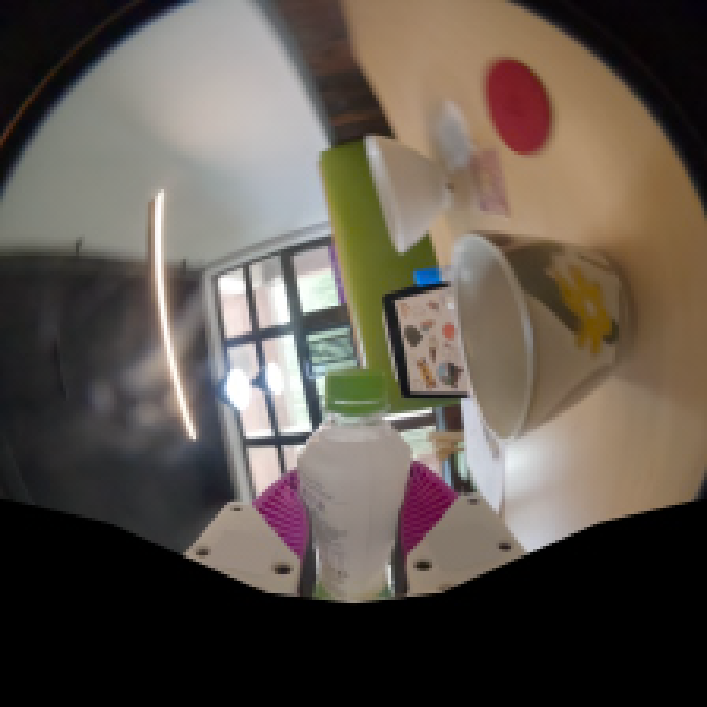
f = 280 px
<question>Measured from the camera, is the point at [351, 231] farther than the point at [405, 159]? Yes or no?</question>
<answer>Yes</answer>
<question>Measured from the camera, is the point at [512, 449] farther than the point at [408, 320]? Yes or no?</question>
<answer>No</answer>
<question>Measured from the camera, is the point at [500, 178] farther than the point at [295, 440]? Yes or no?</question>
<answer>No</answer>
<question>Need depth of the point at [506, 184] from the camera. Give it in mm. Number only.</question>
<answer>196</answer>
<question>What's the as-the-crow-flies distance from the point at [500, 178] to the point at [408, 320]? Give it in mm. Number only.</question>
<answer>424</answer>
